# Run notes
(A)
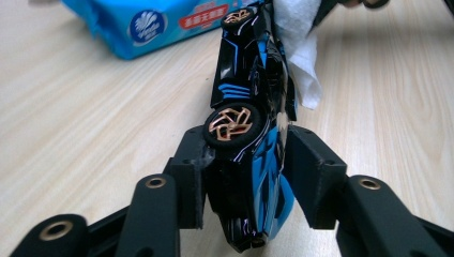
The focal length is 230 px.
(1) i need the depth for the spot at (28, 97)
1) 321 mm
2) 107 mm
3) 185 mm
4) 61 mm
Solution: 3) 185 mm
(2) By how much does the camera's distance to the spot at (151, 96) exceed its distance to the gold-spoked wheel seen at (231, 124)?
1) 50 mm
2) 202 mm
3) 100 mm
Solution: 3) 100 mm
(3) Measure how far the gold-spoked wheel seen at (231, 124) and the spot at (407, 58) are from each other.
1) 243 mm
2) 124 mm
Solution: 1) 243 mm
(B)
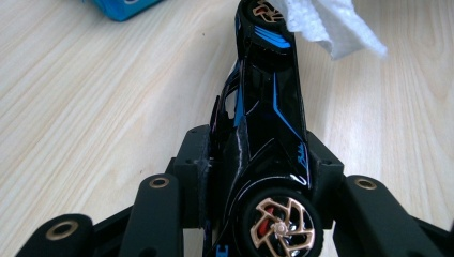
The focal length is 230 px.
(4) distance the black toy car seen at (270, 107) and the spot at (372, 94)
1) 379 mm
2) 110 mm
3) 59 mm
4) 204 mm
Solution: 2) 110 mm
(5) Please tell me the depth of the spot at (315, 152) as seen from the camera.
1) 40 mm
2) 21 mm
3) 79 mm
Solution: 3) 79 mm
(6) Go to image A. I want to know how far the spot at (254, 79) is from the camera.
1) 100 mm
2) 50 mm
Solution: 1) 100 mm
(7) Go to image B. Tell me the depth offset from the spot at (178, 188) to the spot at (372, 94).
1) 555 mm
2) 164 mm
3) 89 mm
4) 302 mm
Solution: 3) 89 mm
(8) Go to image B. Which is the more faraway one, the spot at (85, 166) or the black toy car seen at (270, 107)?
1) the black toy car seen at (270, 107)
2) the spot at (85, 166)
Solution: 2) the spot at (85, 166)
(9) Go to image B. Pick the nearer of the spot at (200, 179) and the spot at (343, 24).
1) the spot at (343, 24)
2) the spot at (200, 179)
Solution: 2) the spot at (200, 179)
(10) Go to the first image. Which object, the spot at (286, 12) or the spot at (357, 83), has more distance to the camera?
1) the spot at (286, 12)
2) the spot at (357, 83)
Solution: 2) the spot at (357, 83)
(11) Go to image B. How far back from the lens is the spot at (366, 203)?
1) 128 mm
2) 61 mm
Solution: 2) 61 mm
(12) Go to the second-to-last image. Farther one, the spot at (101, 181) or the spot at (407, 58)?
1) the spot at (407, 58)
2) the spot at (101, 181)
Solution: 1) the spot at (407, 58)
